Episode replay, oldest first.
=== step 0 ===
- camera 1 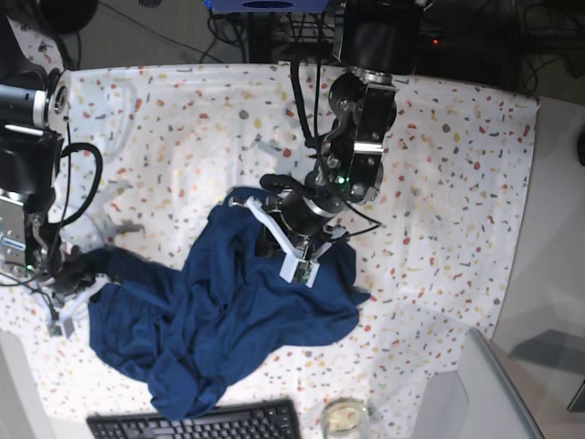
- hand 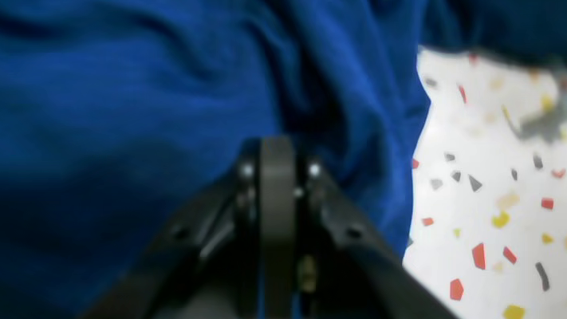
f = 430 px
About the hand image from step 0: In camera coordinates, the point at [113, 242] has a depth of 160 mm.
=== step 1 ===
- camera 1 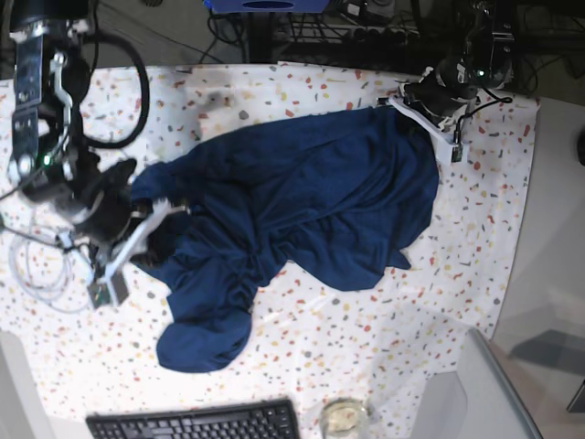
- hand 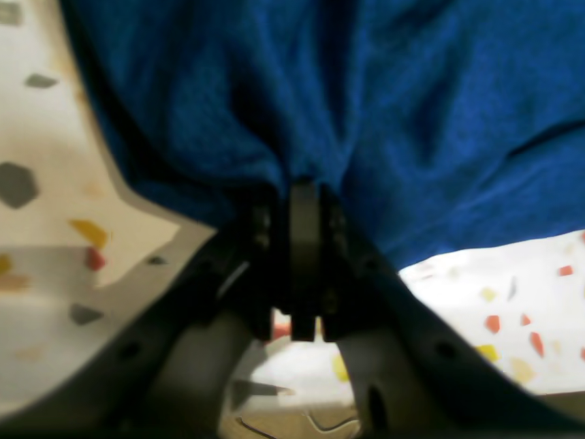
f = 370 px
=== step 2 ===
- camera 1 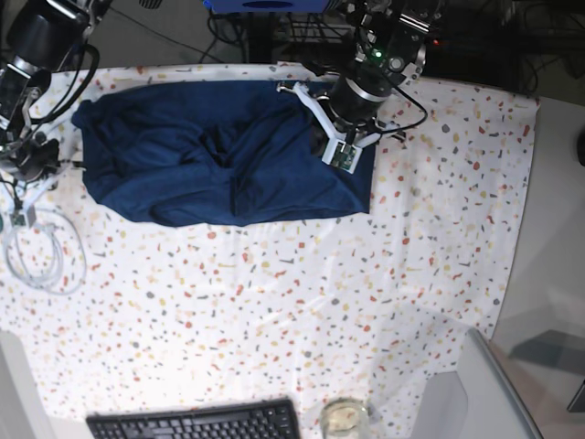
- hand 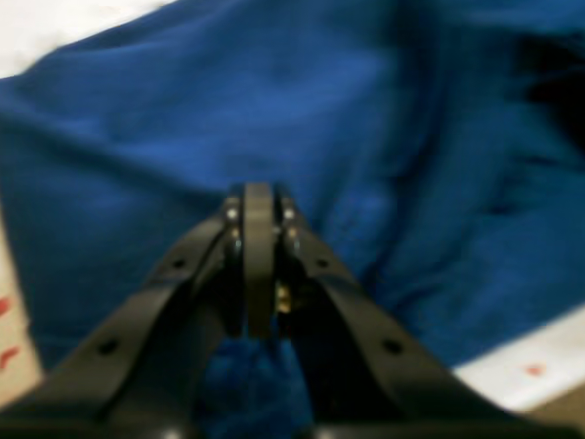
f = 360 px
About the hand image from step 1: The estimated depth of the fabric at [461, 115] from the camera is 133 mm.
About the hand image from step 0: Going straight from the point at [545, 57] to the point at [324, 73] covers 169 mm.
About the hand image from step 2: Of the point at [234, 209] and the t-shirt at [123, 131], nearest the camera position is the point at [234, 209].
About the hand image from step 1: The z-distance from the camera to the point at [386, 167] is 129 mm.
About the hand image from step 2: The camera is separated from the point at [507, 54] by 181 mm.
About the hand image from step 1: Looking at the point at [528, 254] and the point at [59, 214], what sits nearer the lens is the point at [59, 214].
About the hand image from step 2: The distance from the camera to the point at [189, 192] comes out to 153 mm.
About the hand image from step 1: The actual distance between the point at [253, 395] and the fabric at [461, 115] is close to 126 mm.
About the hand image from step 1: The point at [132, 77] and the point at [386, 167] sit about 85 mm from each other.
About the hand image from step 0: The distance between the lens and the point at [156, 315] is 68 mm.
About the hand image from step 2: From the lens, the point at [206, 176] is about 156 mm away.
